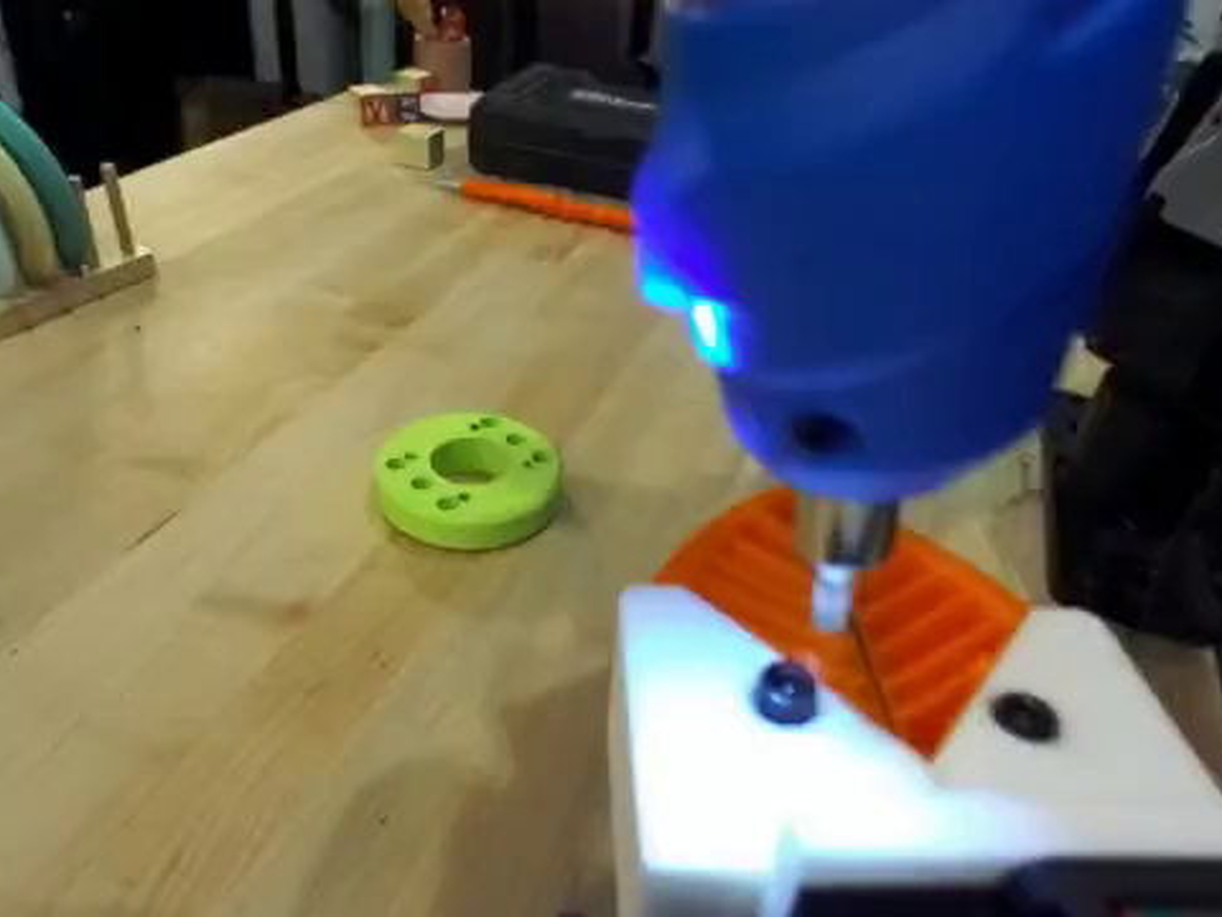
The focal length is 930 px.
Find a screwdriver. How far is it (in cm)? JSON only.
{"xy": [892, 230], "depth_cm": 7.3}
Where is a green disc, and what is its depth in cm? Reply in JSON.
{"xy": [467, 480], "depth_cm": 45.4}
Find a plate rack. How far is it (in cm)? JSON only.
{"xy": [21, 317], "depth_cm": 53.8}
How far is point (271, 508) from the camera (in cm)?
43.1
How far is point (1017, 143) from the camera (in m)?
0.069
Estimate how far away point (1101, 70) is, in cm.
6.9
